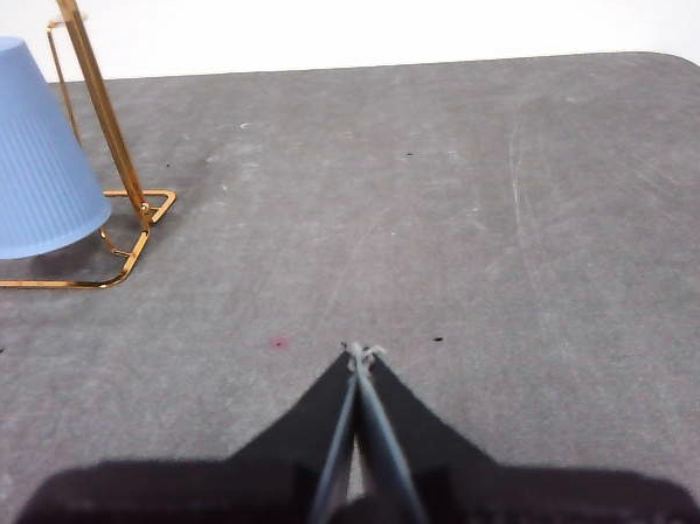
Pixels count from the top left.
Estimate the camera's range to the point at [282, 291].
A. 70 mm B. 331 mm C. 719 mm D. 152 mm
B

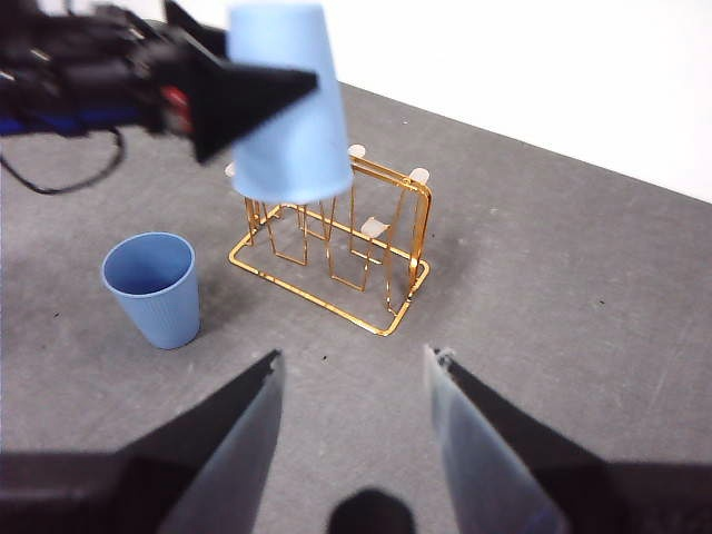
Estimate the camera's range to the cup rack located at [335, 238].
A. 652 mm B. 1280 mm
A

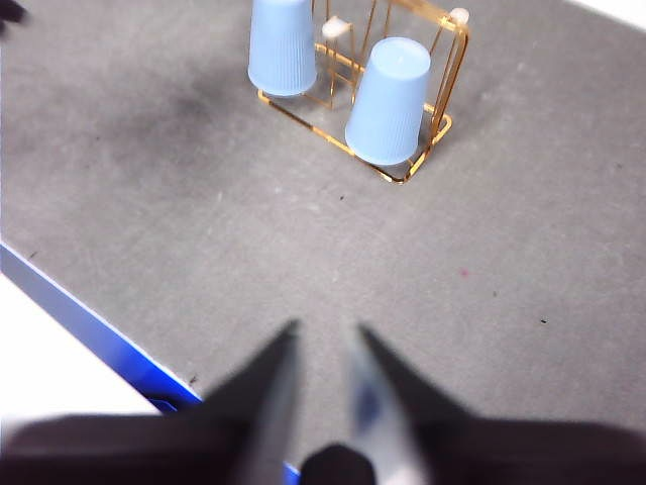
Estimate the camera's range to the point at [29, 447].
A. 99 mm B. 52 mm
B

